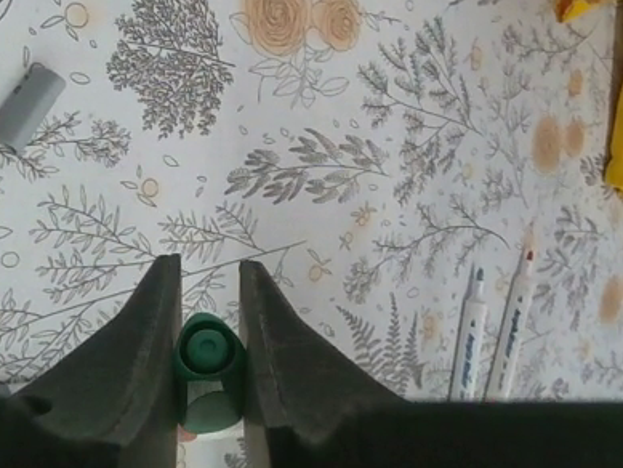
**Compute the depth of the surface at column 365, row 56 in camera coordinates. (in millimeters)**
349

**How far is the surface at column 138, row 401 from where the picture was taken, in millimeters?**
74

**How far from the surface at column 53, row 55 is the surface at column 365, row 56, in millimeters?**
168

**Estimate how far from the lens the surface at column 69, row 96 is. (in millimeters)**
239

